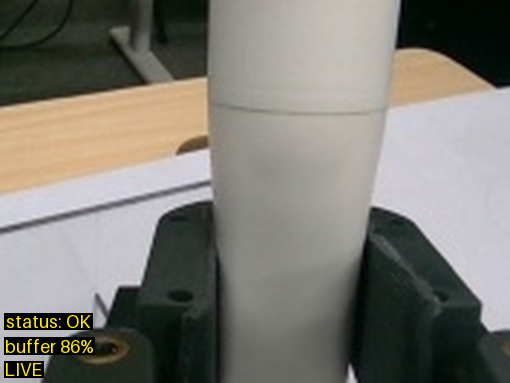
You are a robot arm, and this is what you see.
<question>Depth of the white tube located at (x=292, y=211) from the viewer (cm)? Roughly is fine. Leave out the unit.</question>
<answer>9</answer>
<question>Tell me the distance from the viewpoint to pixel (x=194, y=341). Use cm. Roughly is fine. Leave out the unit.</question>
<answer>8</answer>
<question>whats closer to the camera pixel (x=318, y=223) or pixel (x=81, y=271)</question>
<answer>pixel (x=318, y=223)</answer>
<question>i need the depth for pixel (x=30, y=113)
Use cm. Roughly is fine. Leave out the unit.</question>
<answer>35</answer>
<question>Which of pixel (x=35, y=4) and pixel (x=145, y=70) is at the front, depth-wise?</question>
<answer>pixel (x=145, y=70)</answer>
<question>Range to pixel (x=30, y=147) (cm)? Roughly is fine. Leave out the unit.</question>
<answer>32</answer>
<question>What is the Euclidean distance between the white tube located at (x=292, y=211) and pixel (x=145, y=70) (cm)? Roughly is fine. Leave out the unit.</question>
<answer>162</answer>
